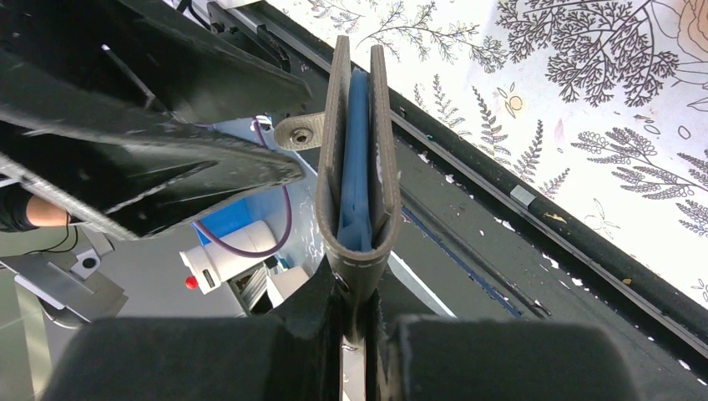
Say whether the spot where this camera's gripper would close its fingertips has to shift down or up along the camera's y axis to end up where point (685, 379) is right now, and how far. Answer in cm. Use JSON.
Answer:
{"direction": "down", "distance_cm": 6.8}

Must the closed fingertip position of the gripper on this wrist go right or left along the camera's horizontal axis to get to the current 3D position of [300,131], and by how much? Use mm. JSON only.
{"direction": "left", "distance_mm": 23}

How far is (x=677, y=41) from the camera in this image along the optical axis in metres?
0.131

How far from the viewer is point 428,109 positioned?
0.243 meters

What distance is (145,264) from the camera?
2.372 metres

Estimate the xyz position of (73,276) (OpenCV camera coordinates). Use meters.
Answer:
(-0.569, 0.143, 0.715)

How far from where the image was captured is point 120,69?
0.163 meters

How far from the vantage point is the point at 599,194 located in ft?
0.575

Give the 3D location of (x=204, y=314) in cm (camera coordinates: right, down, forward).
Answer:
(-97.0, 69.5, 227.4)

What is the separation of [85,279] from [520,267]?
0.859m

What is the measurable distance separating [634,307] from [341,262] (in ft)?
0.623

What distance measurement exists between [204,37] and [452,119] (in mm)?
149

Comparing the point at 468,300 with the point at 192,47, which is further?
the point at 468,300

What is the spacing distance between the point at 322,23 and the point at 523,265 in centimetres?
24.3

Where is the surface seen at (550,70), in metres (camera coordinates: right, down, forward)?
(0.092, -0.064, 0.170)

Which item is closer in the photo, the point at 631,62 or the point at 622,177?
the point at 631,62

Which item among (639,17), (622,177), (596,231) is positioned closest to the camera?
(639,17)

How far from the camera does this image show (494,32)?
0.184 m

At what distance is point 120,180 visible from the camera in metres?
0.145

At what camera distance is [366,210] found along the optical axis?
0.087 metres

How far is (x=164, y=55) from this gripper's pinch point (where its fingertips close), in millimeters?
118

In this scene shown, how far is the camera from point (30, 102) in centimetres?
10.5

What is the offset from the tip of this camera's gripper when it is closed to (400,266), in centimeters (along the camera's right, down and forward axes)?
(4.3, 4.3, 20.7)

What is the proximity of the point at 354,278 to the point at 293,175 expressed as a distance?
79 mm

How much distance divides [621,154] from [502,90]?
0.216 feet

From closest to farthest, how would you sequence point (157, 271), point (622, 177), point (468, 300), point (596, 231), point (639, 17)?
point (639, 17) < point (622, 177) < point (596, 231) < point (468, 300) < point (157, 271)

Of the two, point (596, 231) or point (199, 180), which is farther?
point (596, 231)
